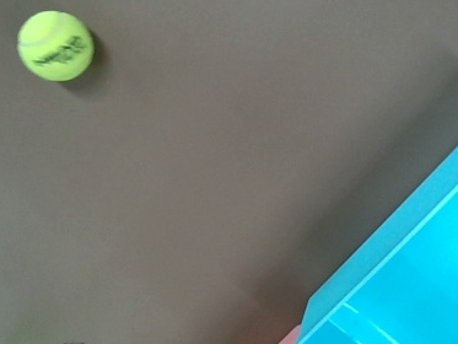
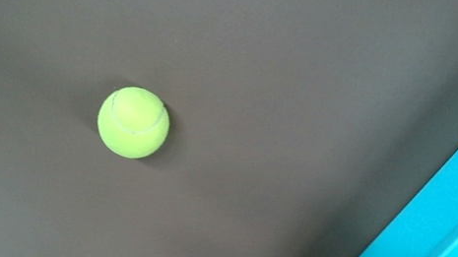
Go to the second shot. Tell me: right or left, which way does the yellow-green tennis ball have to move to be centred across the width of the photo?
right
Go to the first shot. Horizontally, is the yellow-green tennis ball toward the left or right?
left
